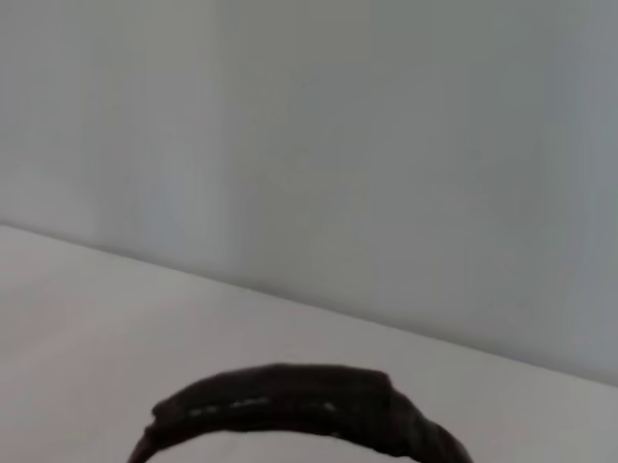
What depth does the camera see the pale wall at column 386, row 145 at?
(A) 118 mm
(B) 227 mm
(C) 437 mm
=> C
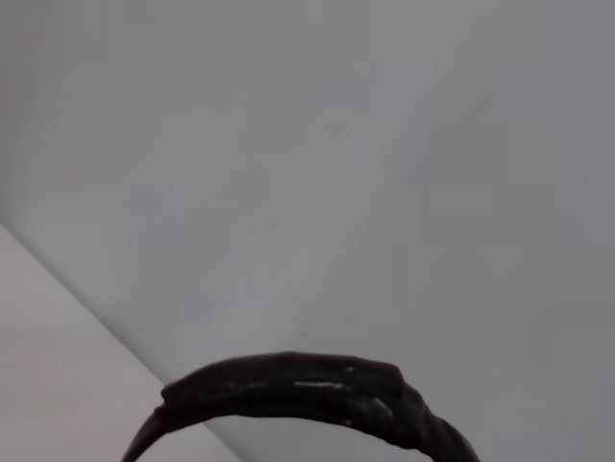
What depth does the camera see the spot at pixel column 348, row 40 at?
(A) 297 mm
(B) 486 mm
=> B
